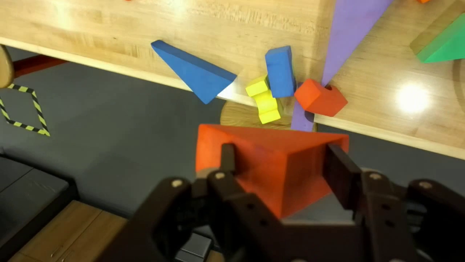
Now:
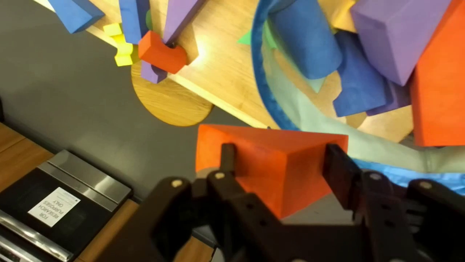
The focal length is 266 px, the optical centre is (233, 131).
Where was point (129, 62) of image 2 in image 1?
[277, 116]
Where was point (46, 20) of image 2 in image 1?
[108, 98]
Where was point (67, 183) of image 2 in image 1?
hidden
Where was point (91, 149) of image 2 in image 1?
hidden
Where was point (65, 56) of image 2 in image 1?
[129, 125]
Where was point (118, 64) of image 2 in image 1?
[263, 121]
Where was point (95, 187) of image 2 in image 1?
hidden
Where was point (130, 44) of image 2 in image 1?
[274, 99]
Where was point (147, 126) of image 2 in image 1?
hidden
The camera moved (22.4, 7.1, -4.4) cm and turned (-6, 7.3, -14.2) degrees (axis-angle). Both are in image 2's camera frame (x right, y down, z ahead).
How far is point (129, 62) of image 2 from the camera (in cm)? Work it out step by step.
Same point in image 1: (277, 116)
Lens distortion: small
Corrected for the turn = (277, 116) rotated by (6, -7.3, 14.2) degrees = (249, 96)
Shift in x = 249 − 129 = 120 px
Pixels from centre = 249 − 233 = 16 px
Depth = (focal length × move right − pixels from centre × move ahead) / shift = (266 × 22.4 − 16 × (-4.4)) / 120 = (5958.4 − (-70.4)) / 120 = 6028.8 / 120 = 50.2 cm
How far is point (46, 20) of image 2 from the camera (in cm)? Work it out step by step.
Same point in image 1: (108, 98)
Lens distortion: small
Corrected for the turn = (108, 98) rotated by (6, -7.3, 14.2) degrees = (77, 29)
Shift in x = 77 − 46 = 31 px
Pixels from centre = 77 − 233 = -156 px
Depth = (focal length × move right − pixels from centre × move ahead) / shift = (266 × 22.4 − (-156) × (-4.4)) / 31 = (5958.4 − 686.4) / 31 = 5272 / 31 = 170.1 cm
